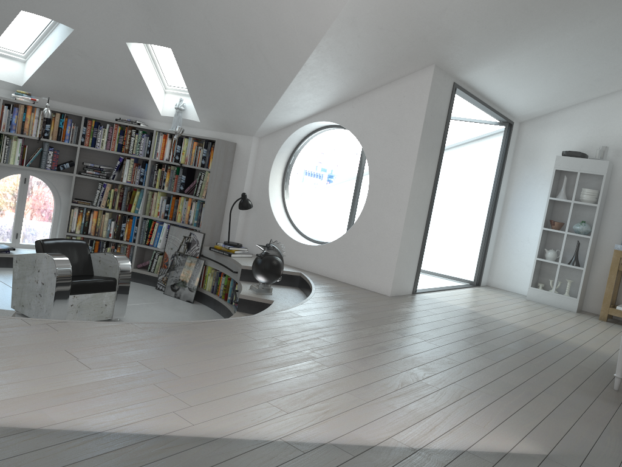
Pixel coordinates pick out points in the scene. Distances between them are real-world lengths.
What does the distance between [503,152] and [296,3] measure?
4.40 metres

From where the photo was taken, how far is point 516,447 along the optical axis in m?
2.47

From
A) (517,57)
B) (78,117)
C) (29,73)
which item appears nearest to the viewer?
(517,57)

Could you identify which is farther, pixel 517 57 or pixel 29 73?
pixel 29 73

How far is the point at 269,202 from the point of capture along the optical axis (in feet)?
22.2

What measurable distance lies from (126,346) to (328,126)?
14.3ft

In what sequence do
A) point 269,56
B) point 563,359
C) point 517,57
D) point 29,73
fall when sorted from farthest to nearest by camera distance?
point 29,73, point 517,57, point 269,56, point 563,359

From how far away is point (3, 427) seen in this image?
185 cm

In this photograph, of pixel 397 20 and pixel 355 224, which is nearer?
pixel 397 20

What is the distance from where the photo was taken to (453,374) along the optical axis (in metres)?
3.39

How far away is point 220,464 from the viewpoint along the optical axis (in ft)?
6.13

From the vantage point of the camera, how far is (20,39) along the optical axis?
17783 mm

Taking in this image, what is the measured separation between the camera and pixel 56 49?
6.22 m

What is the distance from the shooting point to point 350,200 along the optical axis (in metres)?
26.2

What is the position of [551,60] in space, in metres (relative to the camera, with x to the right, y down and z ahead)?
(2.63, -1.71, 5.88)

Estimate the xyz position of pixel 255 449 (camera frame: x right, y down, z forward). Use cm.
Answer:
(-21, 87, 202)

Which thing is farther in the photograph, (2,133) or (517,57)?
(2,133)

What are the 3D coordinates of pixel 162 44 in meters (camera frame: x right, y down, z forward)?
(-1.67, -1.95, 6.06)

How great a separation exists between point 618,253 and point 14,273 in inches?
267

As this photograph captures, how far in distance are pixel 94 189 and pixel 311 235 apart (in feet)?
64.0

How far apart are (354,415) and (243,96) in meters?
4.42

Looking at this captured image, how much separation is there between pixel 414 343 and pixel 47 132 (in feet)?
17.4

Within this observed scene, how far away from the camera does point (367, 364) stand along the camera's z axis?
3.27 metres
